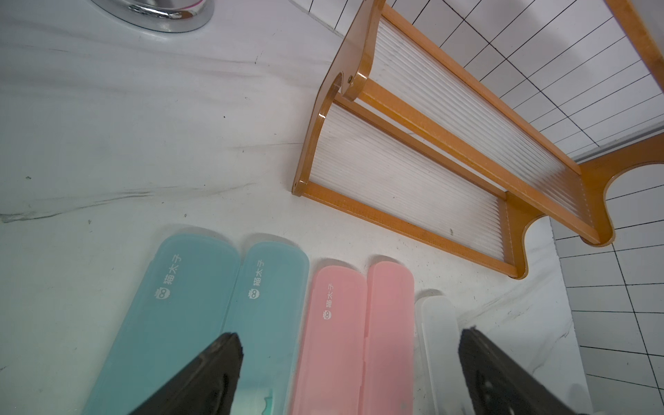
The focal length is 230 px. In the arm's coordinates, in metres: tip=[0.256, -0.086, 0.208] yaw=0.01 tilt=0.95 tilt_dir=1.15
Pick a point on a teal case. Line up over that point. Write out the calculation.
Teal case: at (264, 317)
Going straight down, the gripper lands at: (254, 318)
Gap right in the image ≈ 0.009 m
Gap up in the image ≈ 0.001 m
Image right, in the arm's axes = (cos(yaw), sin(yaw)) = (cos(0.01), sin(0.01)) = (1.000, 0.010)
Image up, in the arm's axes = (-sin(yaw), cos(yaw)) = (-0.010, 1.000)
Move = gap right * image right + gap up * image up = 0.009 * (1.000, 0.010) + 0.001 * (-0.010, 1.000) = (0.009, 0.001) m
New position = tip + move = (0.256, -0.086) + (0.009, 0.001) = (0.265, -0.085) m
Distance to move = sqrt(0.009^2 + 0.001^2) = 0.009 m
Lined up to begin with (within 0.02 m)? 0.009 < 0.02, so yes
